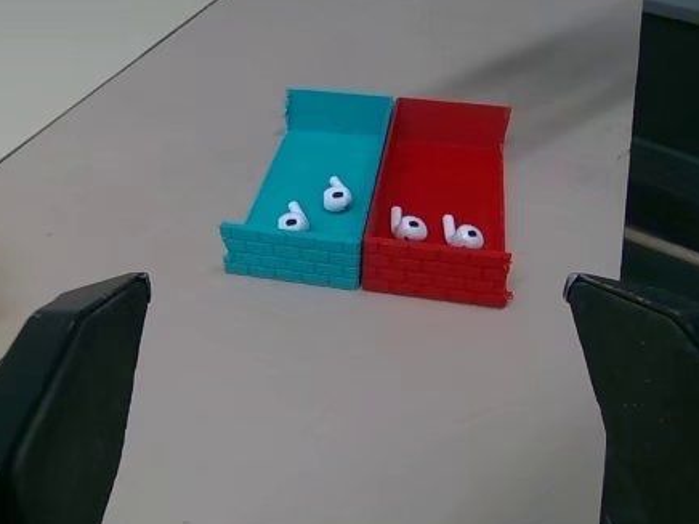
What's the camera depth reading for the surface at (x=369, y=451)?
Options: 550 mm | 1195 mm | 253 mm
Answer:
253 mm
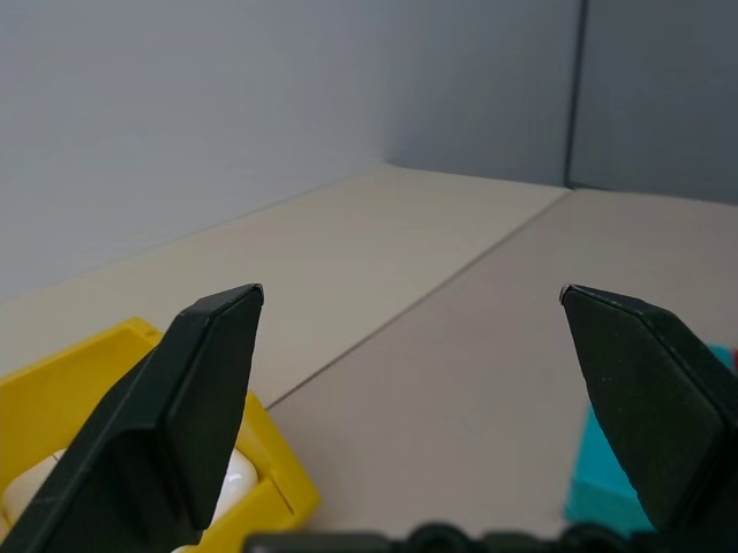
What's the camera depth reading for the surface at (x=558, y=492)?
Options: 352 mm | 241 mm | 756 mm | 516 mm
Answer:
241 mm
